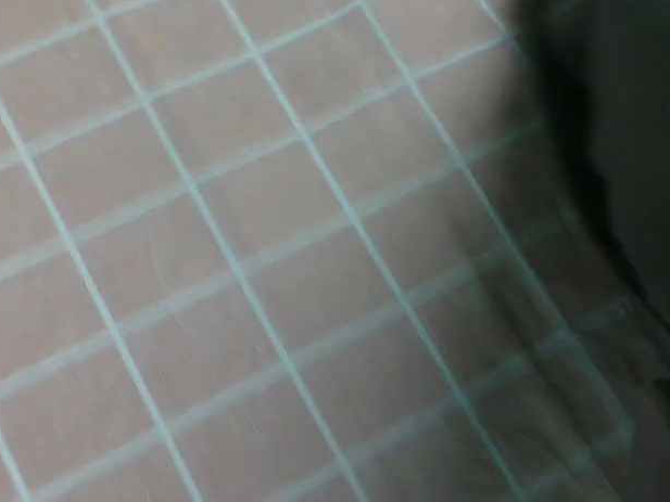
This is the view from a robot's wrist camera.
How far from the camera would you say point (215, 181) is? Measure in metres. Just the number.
0.364
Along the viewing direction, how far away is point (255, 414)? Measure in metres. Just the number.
0.340
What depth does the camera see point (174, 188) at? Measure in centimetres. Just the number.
36.2
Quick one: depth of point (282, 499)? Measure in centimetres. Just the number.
33.3
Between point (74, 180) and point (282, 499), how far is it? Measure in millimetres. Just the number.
137
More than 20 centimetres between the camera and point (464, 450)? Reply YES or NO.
YES
